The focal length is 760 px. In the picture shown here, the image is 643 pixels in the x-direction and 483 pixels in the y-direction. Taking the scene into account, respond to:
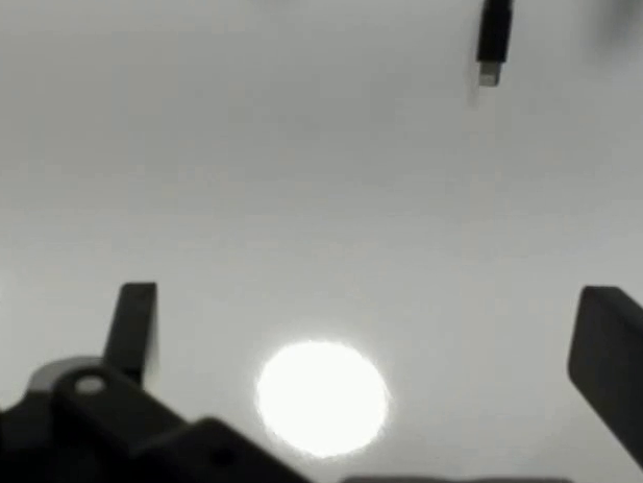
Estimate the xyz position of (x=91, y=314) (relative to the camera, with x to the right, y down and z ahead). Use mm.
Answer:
(-87, 28, 280)

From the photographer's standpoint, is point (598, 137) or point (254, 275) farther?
point (254, 275)

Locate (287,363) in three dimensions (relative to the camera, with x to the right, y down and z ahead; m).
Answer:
(-0.013, 0.044, 0.275)

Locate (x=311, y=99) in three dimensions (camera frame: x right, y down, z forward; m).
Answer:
(-0.004, -0.045, 0.242)

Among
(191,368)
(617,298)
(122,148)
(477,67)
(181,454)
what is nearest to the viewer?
(181,454)

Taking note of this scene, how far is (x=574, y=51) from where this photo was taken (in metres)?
0.23

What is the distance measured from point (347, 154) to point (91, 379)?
0.487ft

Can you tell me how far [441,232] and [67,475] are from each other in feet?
0.54

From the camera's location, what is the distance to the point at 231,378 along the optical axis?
0.28 meters

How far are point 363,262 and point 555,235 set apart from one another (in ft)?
0.20

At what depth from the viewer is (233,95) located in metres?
0.24

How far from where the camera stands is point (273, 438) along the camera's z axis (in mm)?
287

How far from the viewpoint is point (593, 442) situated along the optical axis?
10.60 inches

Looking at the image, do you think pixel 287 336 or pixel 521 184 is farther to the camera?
pixel 287 336

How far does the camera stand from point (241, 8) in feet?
0.77

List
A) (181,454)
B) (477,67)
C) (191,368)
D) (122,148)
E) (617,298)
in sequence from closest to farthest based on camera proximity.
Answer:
(181,454) → (617,298) → (477,67) → (122,148) → (191,368)

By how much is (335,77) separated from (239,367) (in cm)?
11.0

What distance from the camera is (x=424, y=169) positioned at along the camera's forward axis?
245mm

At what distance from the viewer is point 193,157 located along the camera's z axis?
0.832 feet

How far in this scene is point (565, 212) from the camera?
0.24 m

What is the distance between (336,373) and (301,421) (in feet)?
0.08

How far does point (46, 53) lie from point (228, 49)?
6.3cm

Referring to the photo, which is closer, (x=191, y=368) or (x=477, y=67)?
(x=477, y=67)
